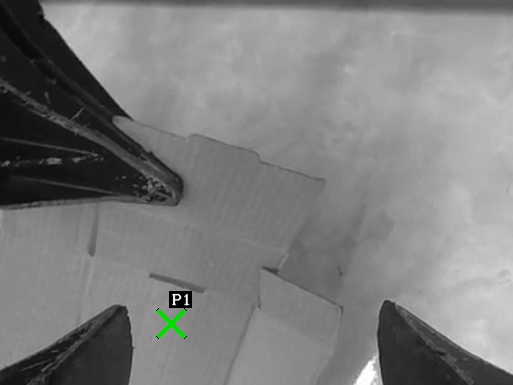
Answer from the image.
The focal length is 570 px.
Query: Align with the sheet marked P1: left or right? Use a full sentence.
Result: The lateral correction needed for the sheet marked P1 is to the left.
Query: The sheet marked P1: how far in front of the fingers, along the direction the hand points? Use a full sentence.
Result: Along where the gripper points, the separation between its tips and the sheet marked P1 is 0.074 metres.
